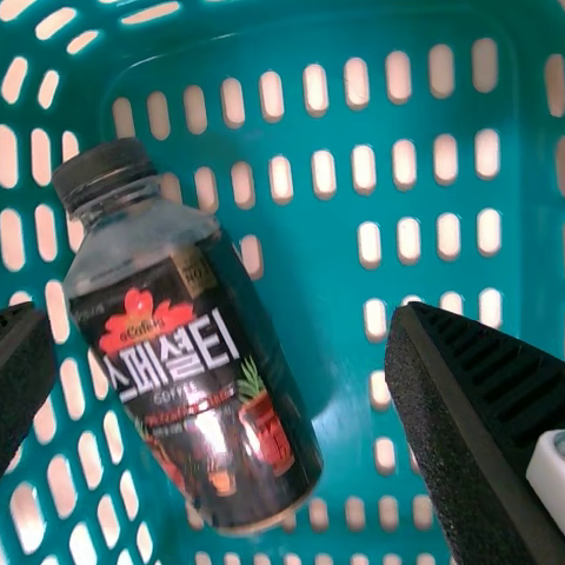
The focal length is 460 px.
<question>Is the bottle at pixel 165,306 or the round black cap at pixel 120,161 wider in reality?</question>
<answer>The bottle</answer>
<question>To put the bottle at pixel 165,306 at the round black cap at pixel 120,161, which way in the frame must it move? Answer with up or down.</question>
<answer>Up</answer>
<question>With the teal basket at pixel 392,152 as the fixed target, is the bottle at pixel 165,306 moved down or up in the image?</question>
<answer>Up</answer>
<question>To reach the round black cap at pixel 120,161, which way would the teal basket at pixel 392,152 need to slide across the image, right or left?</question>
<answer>Left</answer>
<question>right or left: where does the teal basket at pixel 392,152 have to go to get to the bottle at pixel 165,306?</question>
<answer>Left</answer>
